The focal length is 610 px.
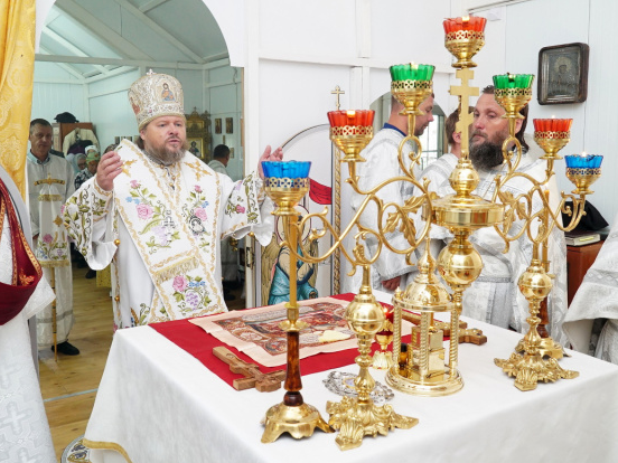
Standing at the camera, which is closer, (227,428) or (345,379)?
(227,428)

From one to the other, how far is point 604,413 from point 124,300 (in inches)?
86.9

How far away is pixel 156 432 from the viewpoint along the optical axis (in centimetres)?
171

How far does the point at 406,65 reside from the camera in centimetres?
142

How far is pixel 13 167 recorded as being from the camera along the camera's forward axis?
305 cm

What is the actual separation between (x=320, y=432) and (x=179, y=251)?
72.1 inches

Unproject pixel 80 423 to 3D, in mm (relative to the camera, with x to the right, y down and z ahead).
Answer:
(-1345, 1126, 3566)

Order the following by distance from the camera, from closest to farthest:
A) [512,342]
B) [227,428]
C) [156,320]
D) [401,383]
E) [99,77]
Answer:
[227,428]
[401,383]
[512,342]
[156,320]
[99,77]

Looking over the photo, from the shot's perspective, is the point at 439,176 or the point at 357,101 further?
the point at 357,101

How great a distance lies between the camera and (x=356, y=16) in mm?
4479

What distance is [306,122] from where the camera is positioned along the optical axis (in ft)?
14.2

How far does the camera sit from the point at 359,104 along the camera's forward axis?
4.55 m

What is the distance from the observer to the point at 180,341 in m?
1.94

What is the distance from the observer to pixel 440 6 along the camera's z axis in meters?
4.99

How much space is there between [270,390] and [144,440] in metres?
0.50

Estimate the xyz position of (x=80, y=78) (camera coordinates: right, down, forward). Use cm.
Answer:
(-134, -89, 351)

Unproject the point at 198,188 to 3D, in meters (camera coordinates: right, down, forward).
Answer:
(-0.58, -0.23, 3.15)

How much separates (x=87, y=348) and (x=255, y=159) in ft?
6.69

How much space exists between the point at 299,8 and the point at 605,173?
93.9 inches

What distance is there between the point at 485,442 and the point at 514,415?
12cm

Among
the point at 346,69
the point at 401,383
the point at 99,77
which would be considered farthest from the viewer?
the point at 346,69

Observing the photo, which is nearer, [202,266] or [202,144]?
[202,266]

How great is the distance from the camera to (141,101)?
312 cm
